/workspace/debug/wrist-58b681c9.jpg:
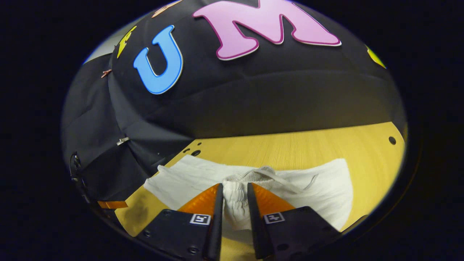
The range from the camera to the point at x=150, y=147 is 788 millimeters.
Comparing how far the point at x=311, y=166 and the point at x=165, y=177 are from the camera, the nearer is the point at x=311, y=166.
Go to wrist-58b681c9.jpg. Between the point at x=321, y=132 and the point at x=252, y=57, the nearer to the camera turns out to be the point at x=252, y=57.
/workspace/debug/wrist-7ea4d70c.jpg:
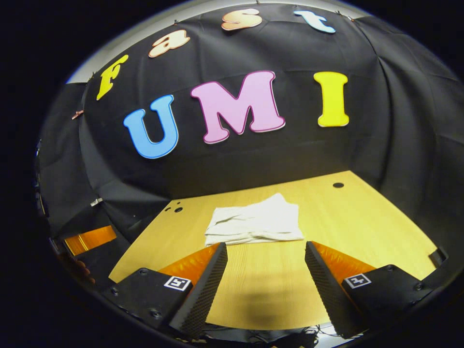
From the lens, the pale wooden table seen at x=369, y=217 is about 342 millimeters away.
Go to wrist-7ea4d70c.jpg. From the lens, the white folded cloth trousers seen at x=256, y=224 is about 511 millimeters away.
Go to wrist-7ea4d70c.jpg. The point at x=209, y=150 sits 734 millimeters from the camera.
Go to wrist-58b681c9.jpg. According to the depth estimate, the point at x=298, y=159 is 303 millimeters from the camera.
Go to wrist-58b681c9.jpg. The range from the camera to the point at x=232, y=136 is 560 millimeters.
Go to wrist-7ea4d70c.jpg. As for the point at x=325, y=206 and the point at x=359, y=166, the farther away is the point at x=359, y=166.
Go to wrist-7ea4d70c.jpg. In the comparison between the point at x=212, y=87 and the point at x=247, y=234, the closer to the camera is the point at x=247, y=234.
